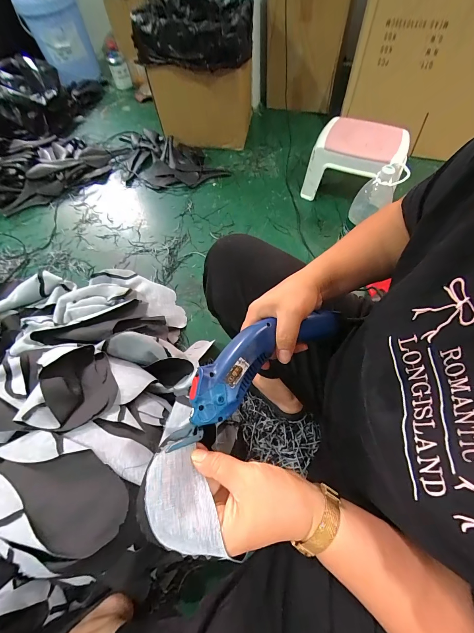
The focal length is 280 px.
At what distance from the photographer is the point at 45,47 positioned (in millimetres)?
1265

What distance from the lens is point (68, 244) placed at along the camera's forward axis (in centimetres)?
104.8

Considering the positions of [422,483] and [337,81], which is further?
[337,81]

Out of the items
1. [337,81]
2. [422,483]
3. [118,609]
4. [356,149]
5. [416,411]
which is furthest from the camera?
[337,81]

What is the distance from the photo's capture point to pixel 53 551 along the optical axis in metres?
0.405

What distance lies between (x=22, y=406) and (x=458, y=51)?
1665mm

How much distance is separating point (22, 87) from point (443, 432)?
70.22 inches

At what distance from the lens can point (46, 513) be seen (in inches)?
17.35

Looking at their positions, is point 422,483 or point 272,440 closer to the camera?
point 422,483

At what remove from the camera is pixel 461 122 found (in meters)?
1.063

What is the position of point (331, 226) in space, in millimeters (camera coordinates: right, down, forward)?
(343, -327, 1034)

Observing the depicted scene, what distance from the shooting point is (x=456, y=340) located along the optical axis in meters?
0.221

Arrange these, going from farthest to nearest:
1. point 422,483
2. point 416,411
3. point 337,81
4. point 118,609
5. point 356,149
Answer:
point 337,81 > point 356,149 > point 118,609 > point 416,411 > point 422,483

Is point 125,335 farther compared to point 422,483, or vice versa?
point 125,335

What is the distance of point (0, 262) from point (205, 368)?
1.128m

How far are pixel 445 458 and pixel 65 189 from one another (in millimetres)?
1429

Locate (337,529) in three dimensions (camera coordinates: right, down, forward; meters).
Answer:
(0.084, 0.179, 0.239)

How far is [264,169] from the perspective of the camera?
3.992 feet

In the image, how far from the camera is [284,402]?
0.660 meters

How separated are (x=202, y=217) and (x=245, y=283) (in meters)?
0.693

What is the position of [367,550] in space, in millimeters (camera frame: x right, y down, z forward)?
(106, 190, 231)

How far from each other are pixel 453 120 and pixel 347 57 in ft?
1.900

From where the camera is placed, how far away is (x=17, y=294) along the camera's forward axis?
893 millimetres
